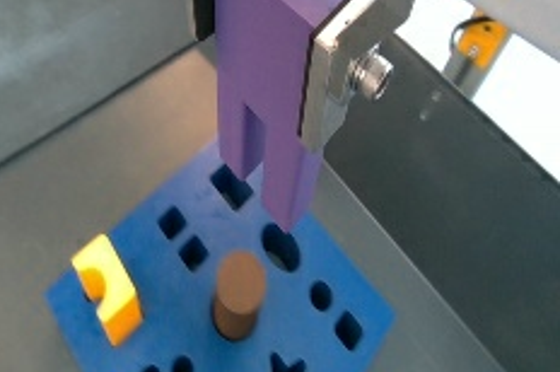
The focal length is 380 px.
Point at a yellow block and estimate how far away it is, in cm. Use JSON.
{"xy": [105, 276], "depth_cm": 29.2}
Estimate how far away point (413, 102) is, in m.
0.388
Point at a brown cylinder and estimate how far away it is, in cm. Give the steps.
Position in the image: (242, 279)
Endpoints: (215, 291), (262, 299)
Apparent size = √((262 - 215)² + (299 - 291)²) = 48 px
Real size ≈ 3.8 cm
Distance from the camera = focal length · real size / apparent size = 380 · 3.8 / 48 = 30.1 cm
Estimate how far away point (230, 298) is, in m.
0.294
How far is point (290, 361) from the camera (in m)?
0.325
